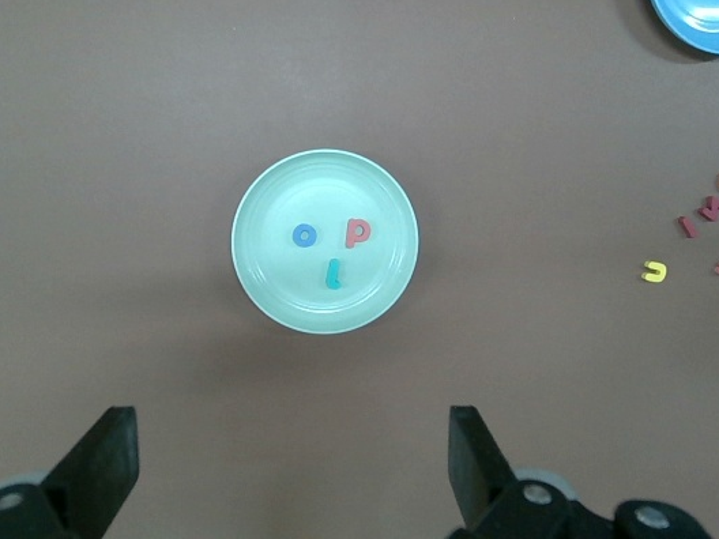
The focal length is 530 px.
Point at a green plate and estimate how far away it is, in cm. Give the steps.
Location: (326, 226)
Edges: (232, 241), (417, 241)
Apparent span = 417 − 232 = 185 px
Real span ≈ 19.6 cm
Distance from the camera = focal length × real span ÷ apparent span = 530 × 19.6 ÷ 185 = 56.2 cm
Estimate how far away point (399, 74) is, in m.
0.570
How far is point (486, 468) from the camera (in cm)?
11.6
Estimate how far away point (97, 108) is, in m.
0.548
